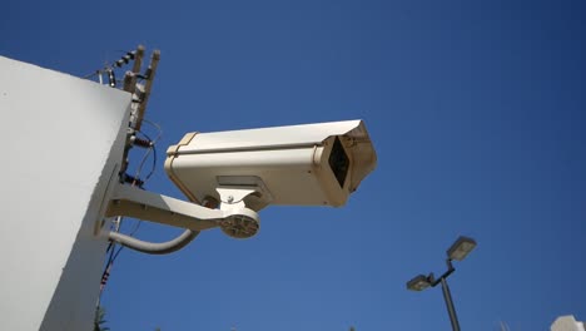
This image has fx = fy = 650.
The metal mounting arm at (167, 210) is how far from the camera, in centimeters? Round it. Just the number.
102

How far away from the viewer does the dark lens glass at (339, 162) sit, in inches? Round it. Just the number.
43

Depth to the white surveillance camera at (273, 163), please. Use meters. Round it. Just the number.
1.04

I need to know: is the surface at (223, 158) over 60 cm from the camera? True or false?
true

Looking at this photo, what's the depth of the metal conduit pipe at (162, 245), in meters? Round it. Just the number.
1.26

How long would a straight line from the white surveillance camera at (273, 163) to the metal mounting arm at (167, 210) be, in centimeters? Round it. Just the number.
18

